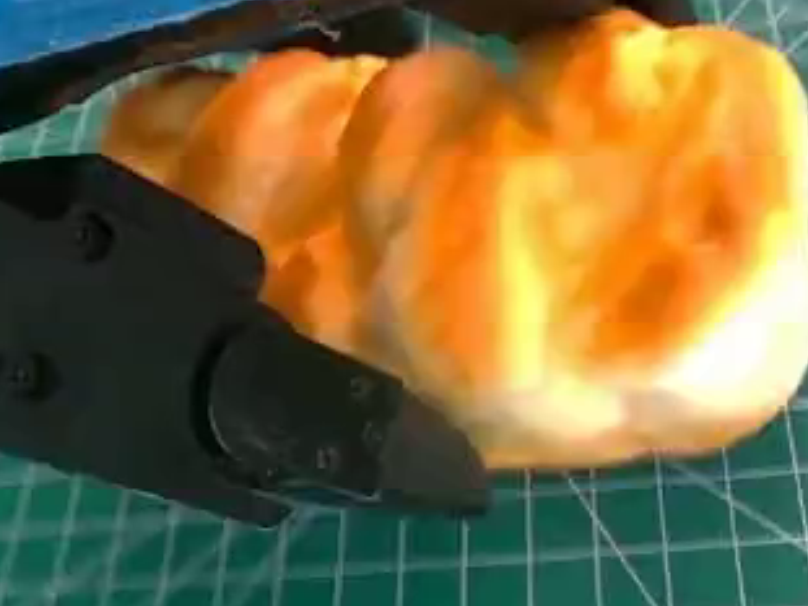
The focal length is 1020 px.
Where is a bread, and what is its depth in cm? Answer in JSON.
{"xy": [565, 240], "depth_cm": 10.8}
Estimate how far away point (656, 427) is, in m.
0.11
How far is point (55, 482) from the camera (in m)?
0.17
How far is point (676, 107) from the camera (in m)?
0.11
